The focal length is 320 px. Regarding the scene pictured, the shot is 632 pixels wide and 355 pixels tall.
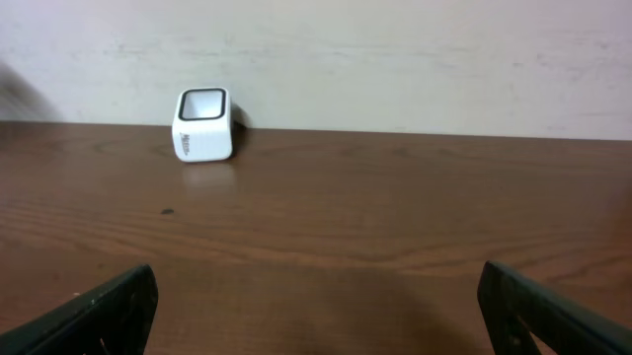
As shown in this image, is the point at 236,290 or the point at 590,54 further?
the point at 590,54

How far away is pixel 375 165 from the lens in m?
0.494

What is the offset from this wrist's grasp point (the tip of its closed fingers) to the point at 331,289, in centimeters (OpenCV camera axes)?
(1.7, 7.0, 20.1)

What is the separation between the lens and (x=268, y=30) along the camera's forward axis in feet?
1.742

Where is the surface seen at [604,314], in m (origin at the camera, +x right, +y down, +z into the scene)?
(0.248, 0.117, 0.270)

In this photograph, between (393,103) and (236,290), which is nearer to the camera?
(236,290)

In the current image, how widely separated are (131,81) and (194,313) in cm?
50.5

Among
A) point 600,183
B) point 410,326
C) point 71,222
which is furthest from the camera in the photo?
point 600,183

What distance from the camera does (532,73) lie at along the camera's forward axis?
522 millimetres

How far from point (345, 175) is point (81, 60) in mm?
541

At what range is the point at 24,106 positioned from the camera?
2.156 feet

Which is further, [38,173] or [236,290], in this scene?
[38,173]

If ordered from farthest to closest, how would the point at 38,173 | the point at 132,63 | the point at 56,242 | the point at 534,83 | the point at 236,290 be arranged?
the point at 132,63 → the point at 534,83 → the point at 38,173 → the point at 56,242 → the point at 236,290

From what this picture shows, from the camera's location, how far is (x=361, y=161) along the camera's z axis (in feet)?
1.663

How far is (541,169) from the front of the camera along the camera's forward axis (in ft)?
1.575

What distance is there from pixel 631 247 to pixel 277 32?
54.2 centimetres

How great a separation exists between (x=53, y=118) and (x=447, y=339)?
0.810 meters

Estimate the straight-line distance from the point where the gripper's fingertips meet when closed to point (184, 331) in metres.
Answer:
0.217

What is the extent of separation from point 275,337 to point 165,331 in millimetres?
91

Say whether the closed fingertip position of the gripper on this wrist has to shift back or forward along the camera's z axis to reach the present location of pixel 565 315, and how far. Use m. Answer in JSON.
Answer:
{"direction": "back", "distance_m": 0.031}

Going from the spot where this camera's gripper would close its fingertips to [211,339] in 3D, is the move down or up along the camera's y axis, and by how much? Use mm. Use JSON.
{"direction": "down", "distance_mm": 96}

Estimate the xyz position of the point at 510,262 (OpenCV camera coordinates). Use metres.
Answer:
(0.198, 0.087, 0.320)

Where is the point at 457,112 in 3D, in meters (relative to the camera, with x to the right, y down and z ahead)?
(0.258, -0.113, 0.569)

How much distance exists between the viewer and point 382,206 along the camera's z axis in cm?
40.4

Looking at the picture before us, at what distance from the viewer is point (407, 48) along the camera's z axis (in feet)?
1.717

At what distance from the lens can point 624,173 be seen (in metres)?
0.466

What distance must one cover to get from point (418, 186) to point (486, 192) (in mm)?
89
